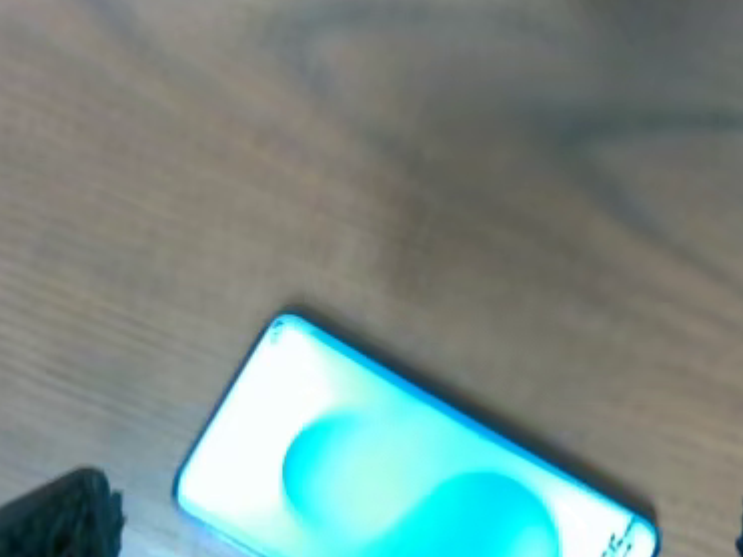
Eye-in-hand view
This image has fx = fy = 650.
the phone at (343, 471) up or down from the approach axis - Down.
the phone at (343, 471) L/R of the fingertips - Left.
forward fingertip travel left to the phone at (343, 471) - 0.099 m.
